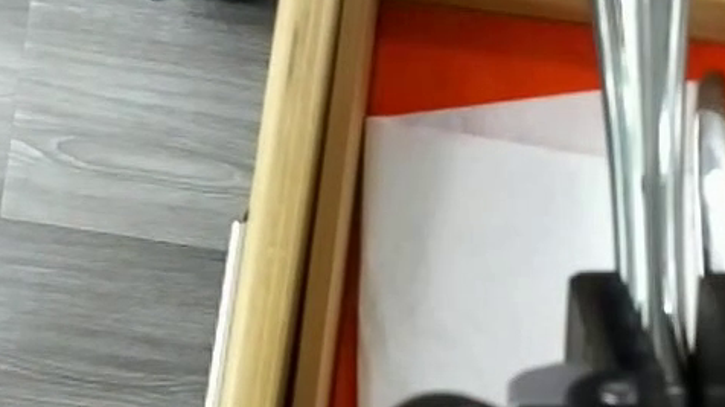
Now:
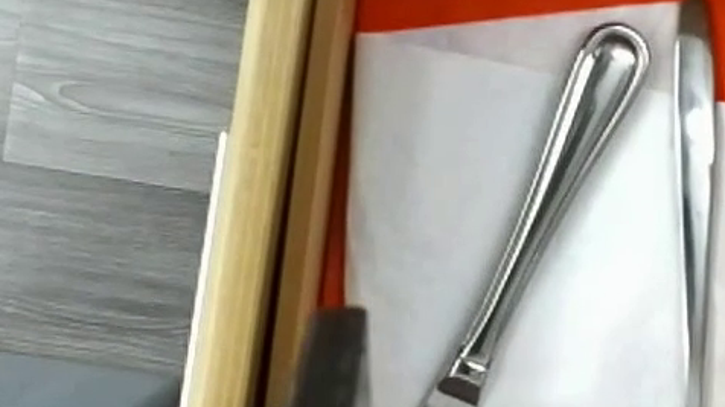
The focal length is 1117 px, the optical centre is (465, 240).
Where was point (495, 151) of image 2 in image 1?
[512, 236]
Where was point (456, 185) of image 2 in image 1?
[472, 271]
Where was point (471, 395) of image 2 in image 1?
out of view
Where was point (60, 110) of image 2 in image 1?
[57, 166]
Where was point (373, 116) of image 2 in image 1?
[388, 202]
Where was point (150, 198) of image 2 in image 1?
[146, 254]
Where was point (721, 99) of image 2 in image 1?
out of view
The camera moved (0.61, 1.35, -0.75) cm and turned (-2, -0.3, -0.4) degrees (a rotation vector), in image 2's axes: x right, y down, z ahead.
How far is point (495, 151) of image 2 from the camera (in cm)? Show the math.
Match in image 1: (512, 236)
Lens distortion: small
Corrected for the turn = (512, 236) rotated by (2, 0.3, 0.4) degrees = (518, 197)
Disparity in y = 197 − 151 = 46 px
Pixels from centre = 197 − 240 = -43 px
Depth = (focal length × move down − pixels from centre × move ahead) / disparity = (1117 × 1.35 − (-43) × (-0.75)) / 46 = (1507.95 − 32.25) / 46 = 1475.7 / 46 = 32.1 cm
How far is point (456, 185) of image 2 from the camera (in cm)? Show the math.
Match in image 1: (472, 271)
Lens distortion: small
Corrected for the turn = (472, 271) rotated by (2, 0.3, 0.4) degrees = (478, 232)
Disparity in y = 232 − 185 = 47 px
Pixels from centre = 232 − 240 = -8 px
Depth = (focal length × move down − pixels from centre × move ahead) / disparity = (1117 × 1.35 − (-8) × (-0.75)) / 47 = (1507.95 − 6) / 47 = 1501.95 / 47 = 32.0 cm
